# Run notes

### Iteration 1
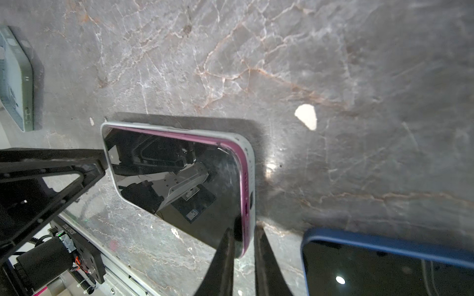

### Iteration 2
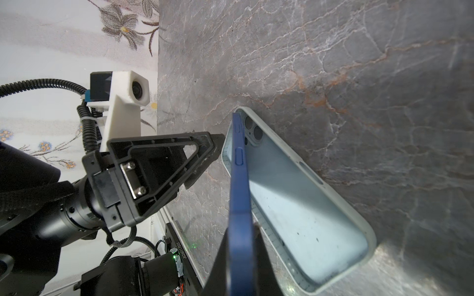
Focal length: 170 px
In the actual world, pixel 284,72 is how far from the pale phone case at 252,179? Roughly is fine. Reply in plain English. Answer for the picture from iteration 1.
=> roughly 6 cm
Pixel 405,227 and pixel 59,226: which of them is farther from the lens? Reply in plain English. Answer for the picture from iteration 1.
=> The farther one is pixel 59,226.
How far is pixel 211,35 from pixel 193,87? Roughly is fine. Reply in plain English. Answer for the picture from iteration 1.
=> They're about 3 cm apart.
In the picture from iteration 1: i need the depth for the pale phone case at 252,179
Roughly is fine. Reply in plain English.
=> Estimated at 10 cm.
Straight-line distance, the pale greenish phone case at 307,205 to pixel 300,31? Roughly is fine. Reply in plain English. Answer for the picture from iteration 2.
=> About 13 cm, straight-line.
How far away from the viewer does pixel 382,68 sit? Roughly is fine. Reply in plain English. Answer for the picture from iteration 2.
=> Approximately 9 cm.
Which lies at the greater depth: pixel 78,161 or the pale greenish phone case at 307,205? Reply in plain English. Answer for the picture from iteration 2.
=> Probably pixel 78,161.
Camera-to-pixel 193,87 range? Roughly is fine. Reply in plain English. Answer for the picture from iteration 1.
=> Roughly 11 cm from the viewpoint.
